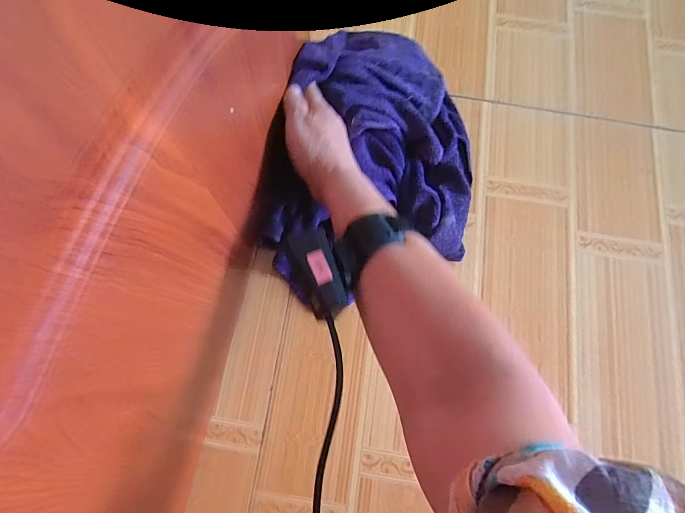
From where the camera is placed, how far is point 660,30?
53.7cm

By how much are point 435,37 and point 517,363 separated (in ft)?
1.468

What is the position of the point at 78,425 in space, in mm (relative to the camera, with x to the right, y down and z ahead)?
(-106, 68, 151)

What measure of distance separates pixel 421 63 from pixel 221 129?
0.994ft

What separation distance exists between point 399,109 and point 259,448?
37.6cm

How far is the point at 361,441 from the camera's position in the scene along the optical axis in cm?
38.5

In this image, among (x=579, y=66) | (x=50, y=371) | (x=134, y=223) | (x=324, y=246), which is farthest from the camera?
(x=579, y=66)

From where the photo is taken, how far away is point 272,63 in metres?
0.319

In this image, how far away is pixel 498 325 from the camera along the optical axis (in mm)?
247

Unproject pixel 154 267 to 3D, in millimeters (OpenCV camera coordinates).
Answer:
(-93, 6, 189)

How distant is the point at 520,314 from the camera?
1.407 ft

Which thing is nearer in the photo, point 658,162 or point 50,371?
point 50,371

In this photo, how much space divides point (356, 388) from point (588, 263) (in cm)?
29.1

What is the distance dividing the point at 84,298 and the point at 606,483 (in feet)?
0.666

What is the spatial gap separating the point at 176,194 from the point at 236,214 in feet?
0.386

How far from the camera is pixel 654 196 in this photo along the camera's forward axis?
1.560 ft

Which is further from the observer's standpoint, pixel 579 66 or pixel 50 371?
pixel 579 66

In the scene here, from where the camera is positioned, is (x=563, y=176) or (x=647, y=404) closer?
(x=647, y=404)

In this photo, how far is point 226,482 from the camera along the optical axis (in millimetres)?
365

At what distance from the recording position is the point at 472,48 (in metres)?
0.516

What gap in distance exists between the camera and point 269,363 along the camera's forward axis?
1.304 ft

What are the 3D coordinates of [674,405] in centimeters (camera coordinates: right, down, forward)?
(33.7, 15.2, 42.2)

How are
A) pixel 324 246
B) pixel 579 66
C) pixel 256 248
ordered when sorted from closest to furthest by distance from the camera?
pixel 324 246, pixel 256 248, pixel 579 66
